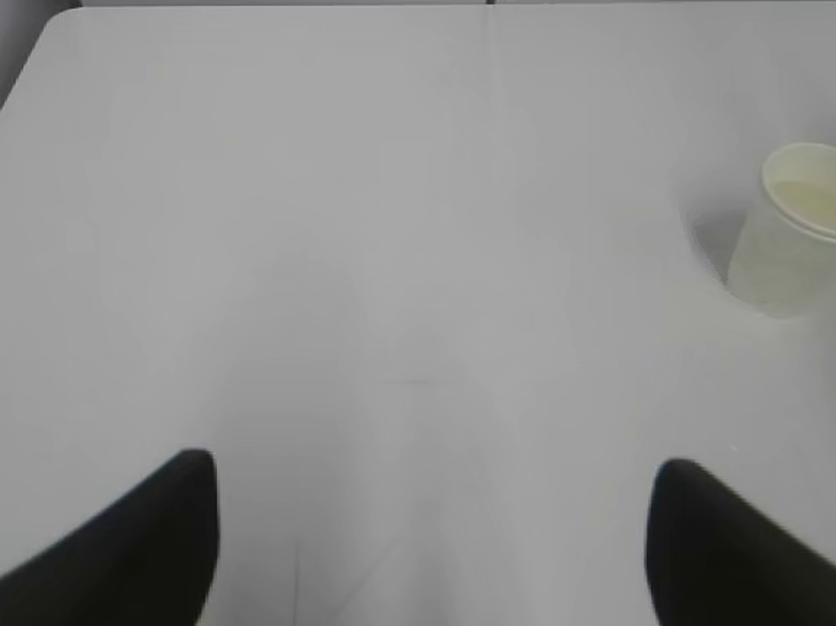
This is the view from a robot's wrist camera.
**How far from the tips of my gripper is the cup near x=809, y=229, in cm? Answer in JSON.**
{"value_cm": 33.0}

